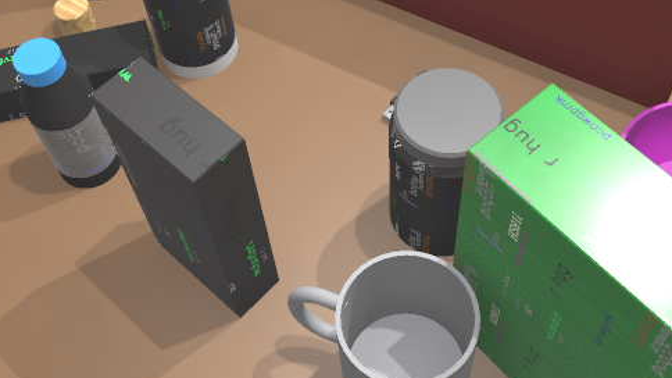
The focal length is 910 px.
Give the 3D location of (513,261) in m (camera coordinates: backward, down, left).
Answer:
(-0.473, 0.038, -0.092)

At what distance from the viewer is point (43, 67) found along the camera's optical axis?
578mm

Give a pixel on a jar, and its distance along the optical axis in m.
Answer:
(435, 153), 0.526 m

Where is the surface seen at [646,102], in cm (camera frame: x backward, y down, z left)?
(-68.5, -6.6, -23.7)

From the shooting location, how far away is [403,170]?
0.557 m

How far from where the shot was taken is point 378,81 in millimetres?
716

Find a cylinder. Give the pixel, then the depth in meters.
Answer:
(74, 14), 0.733 meters

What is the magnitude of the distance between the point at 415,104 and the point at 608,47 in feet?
0.657

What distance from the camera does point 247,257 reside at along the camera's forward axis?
57.2 cm

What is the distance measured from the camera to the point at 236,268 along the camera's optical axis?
569 mm

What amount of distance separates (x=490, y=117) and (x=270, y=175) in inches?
7.95

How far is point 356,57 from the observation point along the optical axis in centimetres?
72.9

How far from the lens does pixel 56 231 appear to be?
66.3 cm

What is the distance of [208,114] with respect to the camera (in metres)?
0.490

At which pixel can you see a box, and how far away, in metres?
[603,278], 0.406 metres

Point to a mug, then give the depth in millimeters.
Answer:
(400, 338), 603 millimeters
